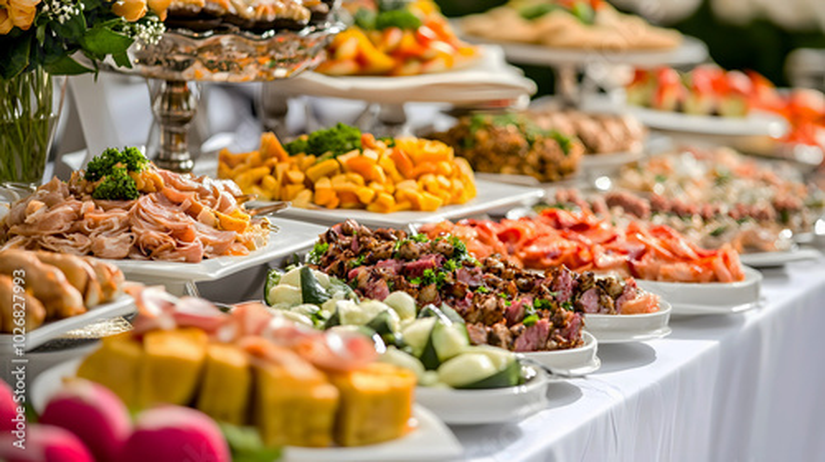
1. Looking at this photo, what's the depth of the garnished meat dish located at (476, 287)?
1) 0.6 m
2) 1.5 m
3) 0.9 m
2
2. Which is closer: the sliced cucumber dish located at (393, 329), the silver tiered stand located at (218, 66)?
1) the sliced cucumber dish
2) the silver tiered stand
1
3. What's the length of the vector from the garnished meat dish located at (476, 287) to the sliced cucumber dish located at (393, 329)?
1) 0.3 m
2) 0.2 m
2
